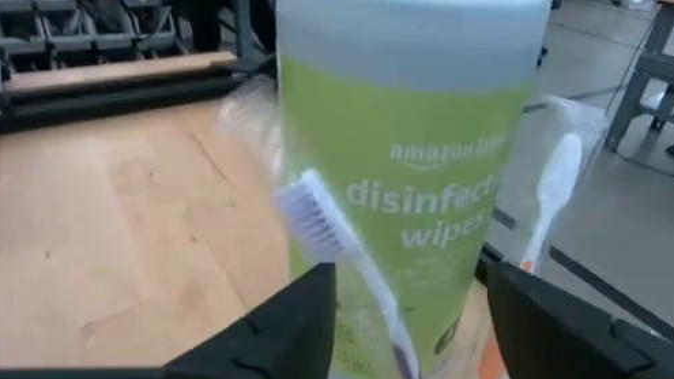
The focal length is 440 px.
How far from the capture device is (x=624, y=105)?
229.6 centimetres

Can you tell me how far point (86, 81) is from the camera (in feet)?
1.861

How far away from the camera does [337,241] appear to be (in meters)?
0.140

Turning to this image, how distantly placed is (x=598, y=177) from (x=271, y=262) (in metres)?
2.274

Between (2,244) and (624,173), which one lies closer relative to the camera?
(2,244)

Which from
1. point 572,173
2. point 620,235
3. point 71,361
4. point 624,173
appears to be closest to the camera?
point 572,173

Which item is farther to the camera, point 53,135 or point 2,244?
point 53,135

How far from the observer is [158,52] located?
2.040m

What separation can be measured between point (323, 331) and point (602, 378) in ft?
0.163

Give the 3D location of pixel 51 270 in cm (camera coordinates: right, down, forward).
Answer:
(-20.2, 5.8, 32.4)

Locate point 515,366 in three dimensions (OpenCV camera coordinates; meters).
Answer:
(0.037, 0.036, 0.087)

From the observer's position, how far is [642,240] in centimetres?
173.4

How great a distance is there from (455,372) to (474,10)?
0.212 m

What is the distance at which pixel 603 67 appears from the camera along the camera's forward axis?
11.353ft

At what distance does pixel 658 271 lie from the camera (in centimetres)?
157.9

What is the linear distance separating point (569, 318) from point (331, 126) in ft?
0.359

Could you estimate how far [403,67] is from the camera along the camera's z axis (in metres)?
0.141
